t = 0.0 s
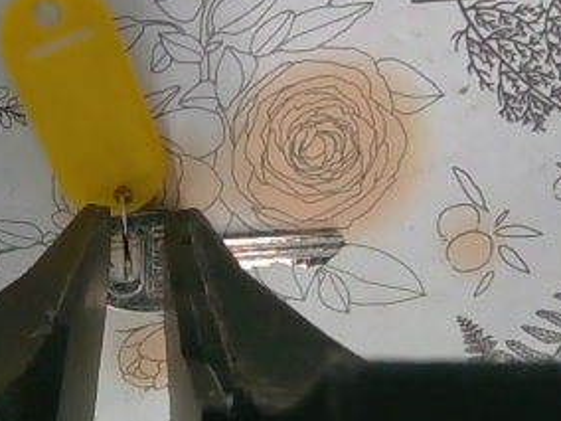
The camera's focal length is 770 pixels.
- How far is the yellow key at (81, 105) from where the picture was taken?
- 5.7 in
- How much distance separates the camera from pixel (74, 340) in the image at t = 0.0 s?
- 3.6 in
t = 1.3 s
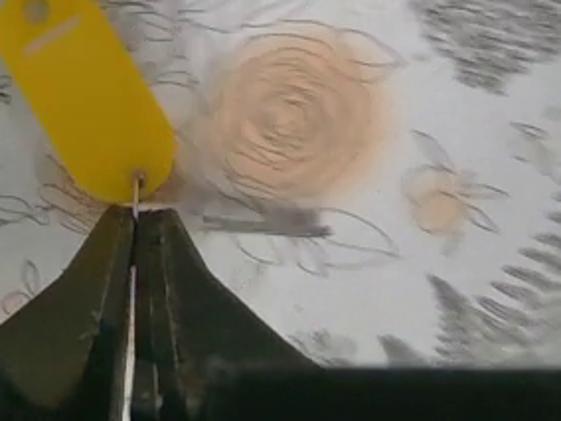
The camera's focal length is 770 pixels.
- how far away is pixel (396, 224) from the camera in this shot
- 7.3 in
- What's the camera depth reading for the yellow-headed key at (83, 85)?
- 5.9 in
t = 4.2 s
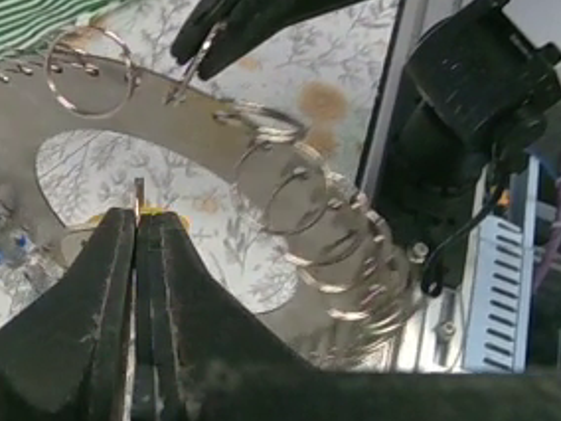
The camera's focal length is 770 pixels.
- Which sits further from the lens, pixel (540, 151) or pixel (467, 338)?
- Pixel (540, 151)
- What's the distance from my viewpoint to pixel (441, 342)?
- 21.2 in
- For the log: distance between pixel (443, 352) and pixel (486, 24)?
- 8.4 in
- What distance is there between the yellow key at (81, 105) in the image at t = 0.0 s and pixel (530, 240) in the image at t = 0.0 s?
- 4.1 in
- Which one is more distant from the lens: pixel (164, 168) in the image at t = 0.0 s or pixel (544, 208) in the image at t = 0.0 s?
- Pixel (544, 208) in the image at t = 0.0 s
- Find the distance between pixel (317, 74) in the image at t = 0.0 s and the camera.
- 6.1 in
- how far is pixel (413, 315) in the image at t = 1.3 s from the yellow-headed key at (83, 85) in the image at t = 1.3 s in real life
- 3.8 in
